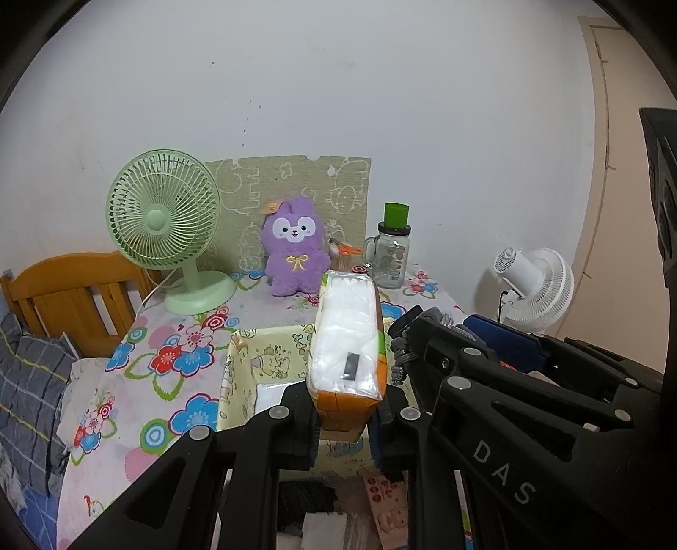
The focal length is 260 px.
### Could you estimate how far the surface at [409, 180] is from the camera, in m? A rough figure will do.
The surface at [409, 180] sits about 0.61 metres away.

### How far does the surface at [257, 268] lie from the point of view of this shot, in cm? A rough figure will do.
Estimated at 65 centimetres.

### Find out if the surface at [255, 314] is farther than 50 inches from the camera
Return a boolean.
False

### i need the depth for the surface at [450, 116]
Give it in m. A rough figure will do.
Looks like 0.54 metres.

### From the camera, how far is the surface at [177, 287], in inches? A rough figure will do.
Close to 20 inches.

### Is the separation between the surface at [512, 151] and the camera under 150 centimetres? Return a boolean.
True

